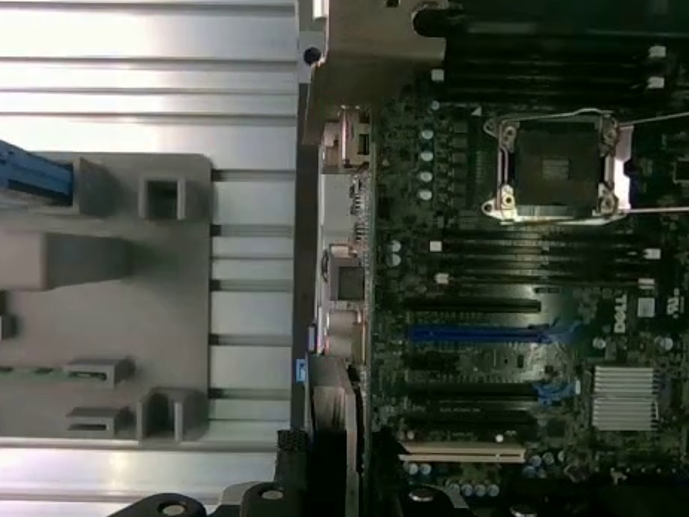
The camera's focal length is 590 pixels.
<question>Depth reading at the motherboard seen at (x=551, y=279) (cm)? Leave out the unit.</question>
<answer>41.7</answer>
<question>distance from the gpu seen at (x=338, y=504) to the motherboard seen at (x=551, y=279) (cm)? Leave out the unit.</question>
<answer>32.3</answer>
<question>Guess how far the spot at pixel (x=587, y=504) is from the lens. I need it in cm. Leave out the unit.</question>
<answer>39.3</answer>
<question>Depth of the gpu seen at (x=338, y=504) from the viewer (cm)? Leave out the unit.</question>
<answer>13.1</answer>
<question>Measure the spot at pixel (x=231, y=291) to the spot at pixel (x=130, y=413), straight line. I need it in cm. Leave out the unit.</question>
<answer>11.5</answer>
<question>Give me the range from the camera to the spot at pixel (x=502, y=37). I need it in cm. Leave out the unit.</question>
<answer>41.2</answer>
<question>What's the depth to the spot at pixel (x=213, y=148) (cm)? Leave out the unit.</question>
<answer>42.4</answer>
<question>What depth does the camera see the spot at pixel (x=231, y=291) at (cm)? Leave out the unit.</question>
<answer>42.7</answer>
